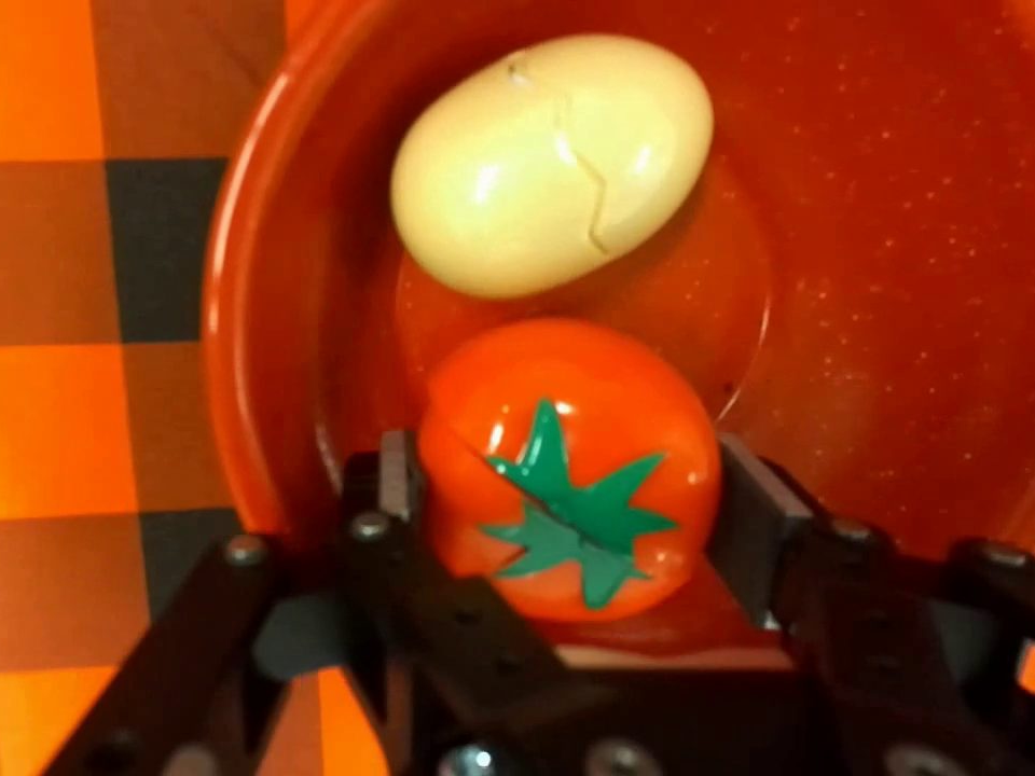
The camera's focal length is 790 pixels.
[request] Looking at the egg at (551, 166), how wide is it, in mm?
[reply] 43 millimeters
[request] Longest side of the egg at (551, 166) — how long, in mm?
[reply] 61 millimeters
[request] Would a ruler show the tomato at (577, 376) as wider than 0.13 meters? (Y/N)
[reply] N
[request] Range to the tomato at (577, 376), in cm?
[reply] 14.3 centimeters
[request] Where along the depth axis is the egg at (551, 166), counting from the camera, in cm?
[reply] 14.0 centimeters
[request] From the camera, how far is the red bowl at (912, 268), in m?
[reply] 0.161 meters
